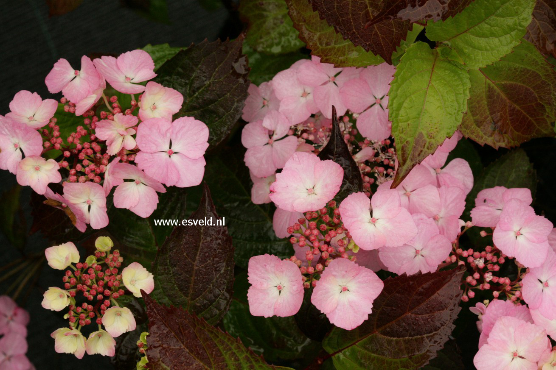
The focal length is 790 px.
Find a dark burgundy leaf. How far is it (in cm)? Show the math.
Position in the image: (401, 324)
Opposite edges: (335, 366), (460, 283)
Size in the image = √((460 - 335)² + (366 - 283)²) = 150 px
Actual size ≈ 8.0 cm
Distance = focal length · actual size / size in the image = 790 · 8.0 / 150 = 42.1 cm
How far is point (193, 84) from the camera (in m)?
0.478
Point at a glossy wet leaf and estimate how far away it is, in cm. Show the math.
Position in the image: (425, 105)
Opposite edges: (397, 185), (436, 50)
Size in the image = √((436 - 397)² + (185 - 50)²) = 141 px
Actual size ≈ 7.6 cm
Distance = focal length · actual size / size in the image = 790 · 7.6 / 141 = 42.6 cm
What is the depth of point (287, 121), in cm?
47.1
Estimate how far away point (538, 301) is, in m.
0.412
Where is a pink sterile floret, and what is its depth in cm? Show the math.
Position in the image: (377, 219)
Opposite edges: (340, 207), (416, 232)
Size in the image = √((416 - 340)² + (232 - 207)²) = 80 px
Actual size ≈ 4.2 cm
Distance = focal length · actual size / size in the image = 790 · 4.2 / 80 = 41.5 cm
